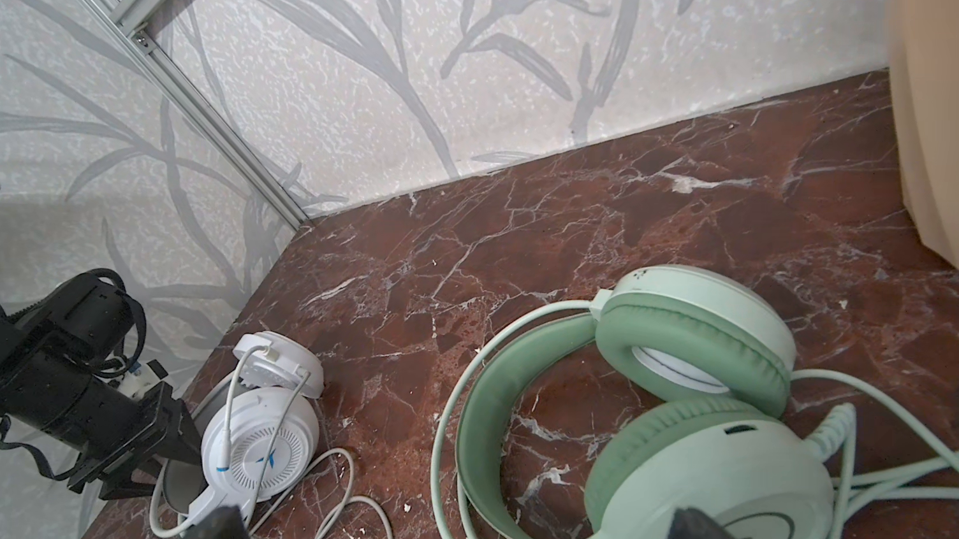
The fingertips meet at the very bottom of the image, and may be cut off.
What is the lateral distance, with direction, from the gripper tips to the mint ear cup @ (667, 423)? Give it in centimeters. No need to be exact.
10 cm to the right, roughly.
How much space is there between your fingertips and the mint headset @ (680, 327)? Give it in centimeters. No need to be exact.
The gap is 17 cm.
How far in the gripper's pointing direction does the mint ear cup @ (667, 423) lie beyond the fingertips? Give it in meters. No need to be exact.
It's 0.08 m.
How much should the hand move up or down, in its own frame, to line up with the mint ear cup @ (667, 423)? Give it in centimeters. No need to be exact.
For the arm to point straight at the mint ear cup @ (667, 423), its up/down shift in the end effector's frame is 5 cm down.
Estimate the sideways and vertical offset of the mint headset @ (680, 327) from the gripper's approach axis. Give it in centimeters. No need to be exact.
Move 12 cm to the right and 3 cm down.
